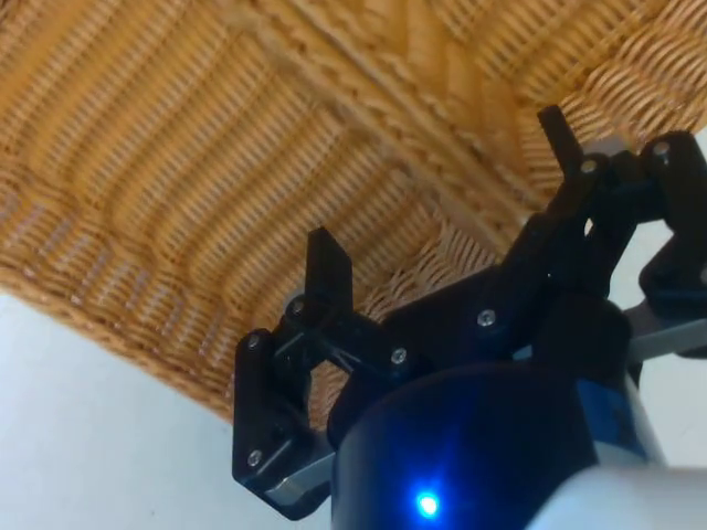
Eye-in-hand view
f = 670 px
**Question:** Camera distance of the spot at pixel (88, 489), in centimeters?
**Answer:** 51 cm.

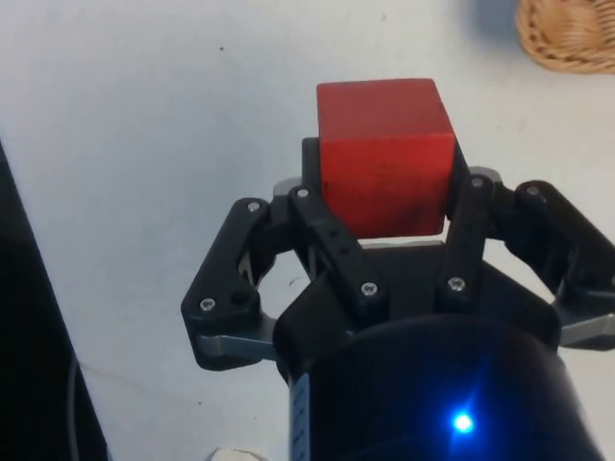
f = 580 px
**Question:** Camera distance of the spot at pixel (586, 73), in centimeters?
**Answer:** 35 cm.

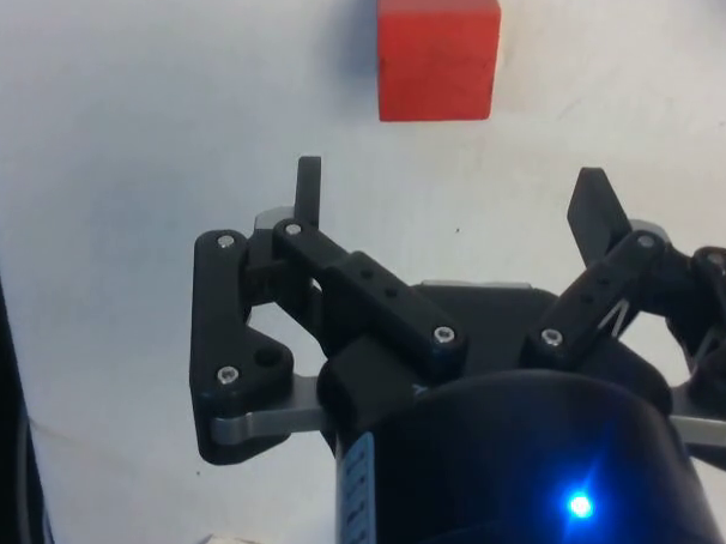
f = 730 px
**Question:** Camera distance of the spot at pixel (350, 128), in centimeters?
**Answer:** 38 cm.

